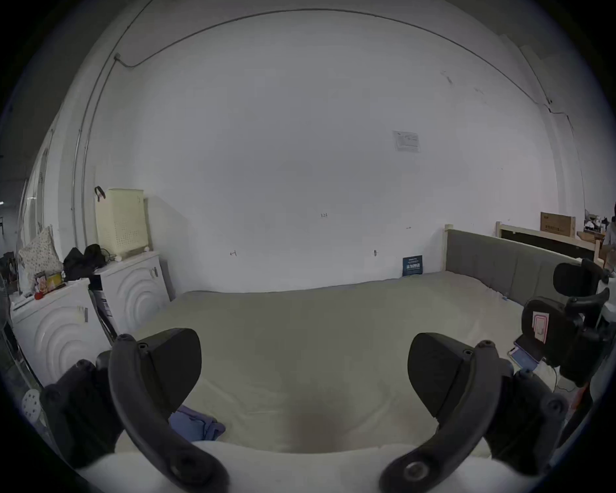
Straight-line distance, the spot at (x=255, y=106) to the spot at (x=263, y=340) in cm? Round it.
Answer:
143cm.
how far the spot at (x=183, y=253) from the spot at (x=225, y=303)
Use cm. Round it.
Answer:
56cm.
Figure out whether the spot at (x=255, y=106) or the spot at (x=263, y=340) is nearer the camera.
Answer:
The spot at (x=263, y=340).
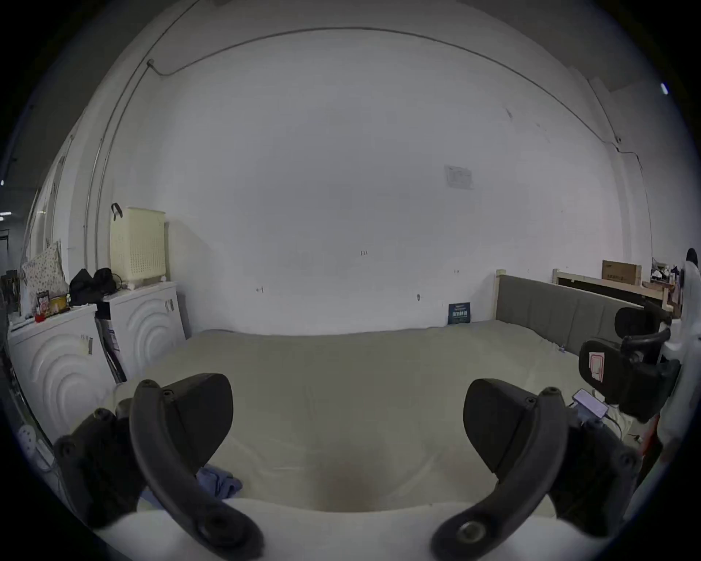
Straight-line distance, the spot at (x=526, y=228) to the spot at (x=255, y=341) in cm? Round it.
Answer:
206cm.
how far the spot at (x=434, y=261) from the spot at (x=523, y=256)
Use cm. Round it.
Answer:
83cm.
